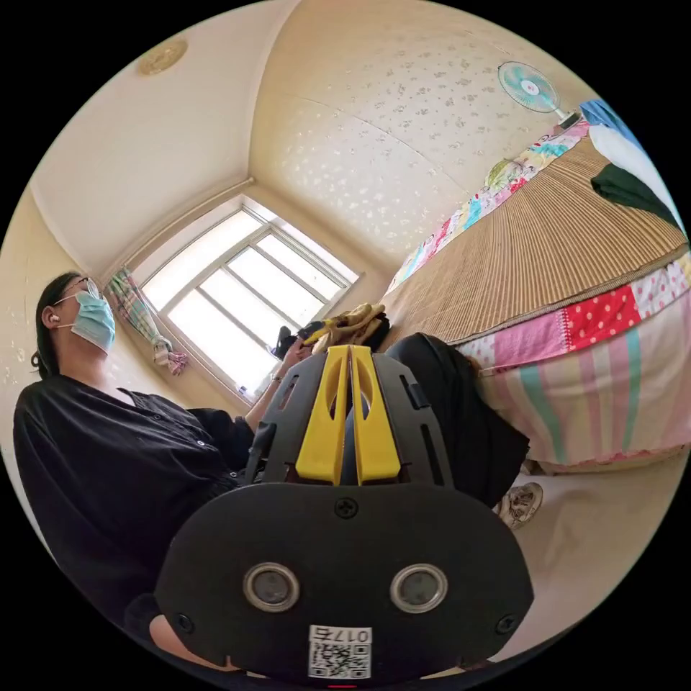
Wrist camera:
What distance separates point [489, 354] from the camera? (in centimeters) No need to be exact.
25 cm.
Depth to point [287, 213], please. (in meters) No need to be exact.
1.96 m.
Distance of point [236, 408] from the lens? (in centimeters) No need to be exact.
144 cm.
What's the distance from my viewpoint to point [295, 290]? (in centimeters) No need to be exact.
204 cm.
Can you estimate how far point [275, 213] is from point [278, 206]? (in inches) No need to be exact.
4 in.
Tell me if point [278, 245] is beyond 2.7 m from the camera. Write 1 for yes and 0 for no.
0
